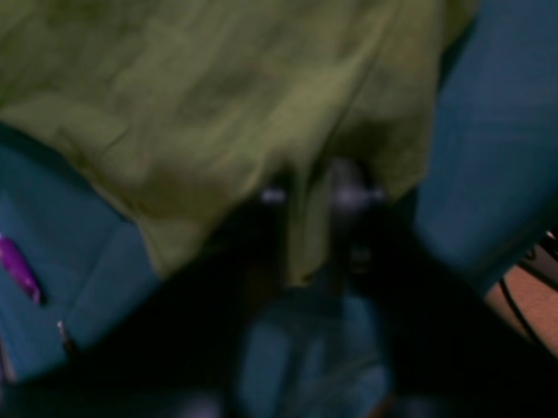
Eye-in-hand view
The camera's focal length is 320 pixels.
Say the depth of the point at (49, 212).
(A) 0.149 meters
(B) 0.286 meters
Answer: (B) 0.286 meters
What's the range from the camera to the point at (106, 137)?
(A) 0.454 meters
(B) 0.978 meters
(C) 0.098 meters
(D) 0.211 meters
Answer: (D) 0.211 meters
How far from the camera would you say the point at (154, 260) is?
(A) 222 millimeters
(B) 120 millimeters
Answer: (A) 222 millimeters
